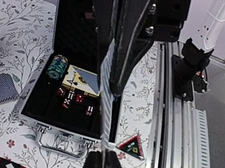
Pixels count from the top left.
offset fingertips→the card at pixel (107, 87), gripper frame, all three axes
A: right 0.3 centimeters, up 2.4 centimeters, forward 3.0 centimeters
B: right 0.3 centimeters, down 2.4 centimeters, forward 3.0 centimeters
A
